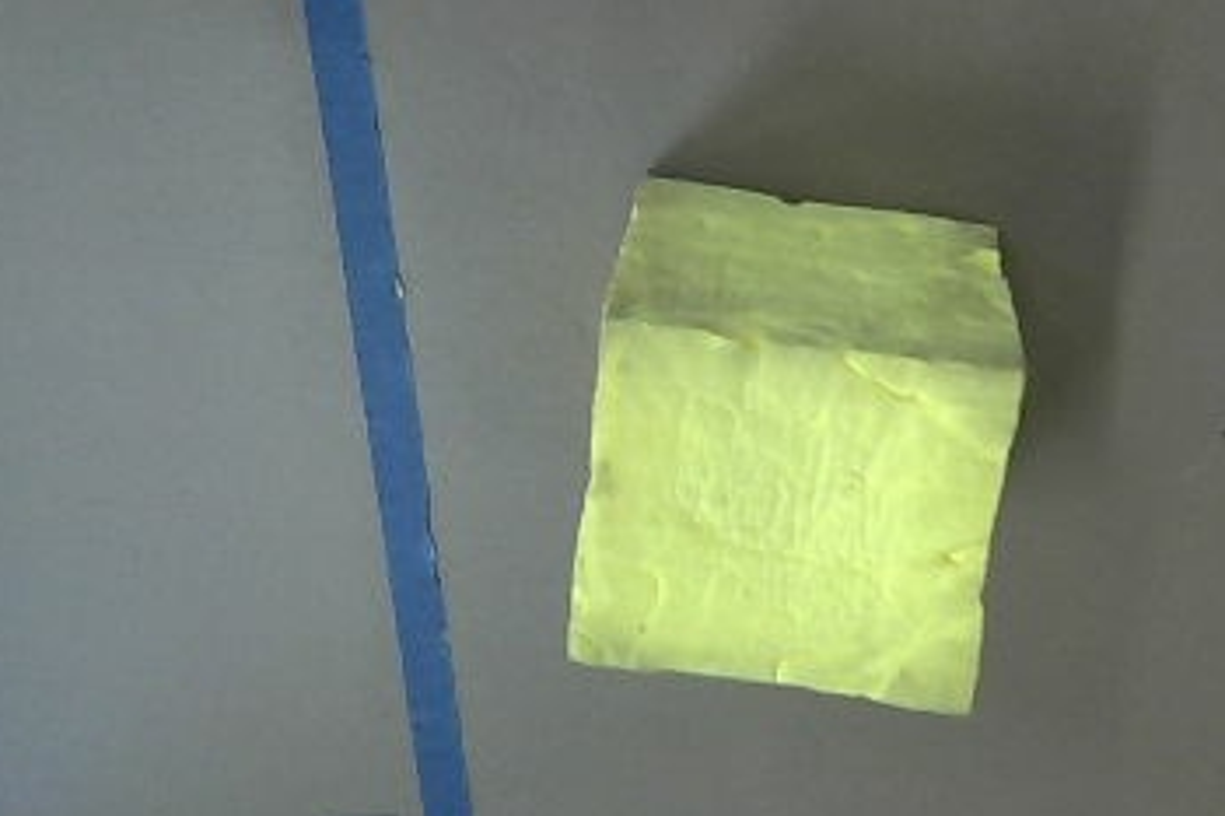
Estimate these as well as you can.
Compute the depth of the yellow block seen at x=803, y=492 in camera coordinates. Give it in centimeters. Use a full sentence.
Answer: The camera sees the yellow block seen at x=803, y=492 at a depth of 23.4 centimeters.
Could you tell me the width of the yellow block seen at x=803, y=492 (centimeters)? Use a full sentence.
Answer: The true width of the yellow block seen at x=803, y=492 is 5.9 centimeters.
